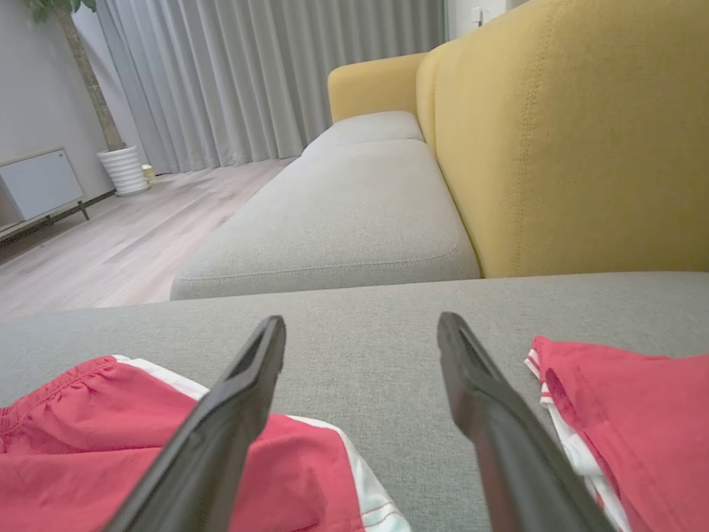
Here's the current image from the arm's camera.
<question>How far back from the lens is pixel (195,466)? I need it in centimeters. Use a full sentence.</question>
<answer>In camera coordinates, pixel (195,466) has a depth of 6.2 centimeters.</answer>
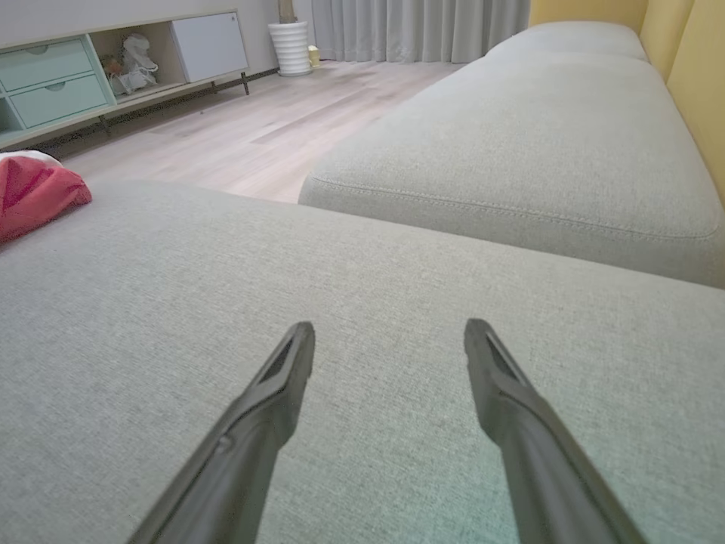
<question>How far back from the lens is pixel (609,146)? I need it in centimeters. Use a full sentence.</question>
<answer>In camera coordinates, pixel (609,146) has a depth of 48.5 centimeters.</answer>
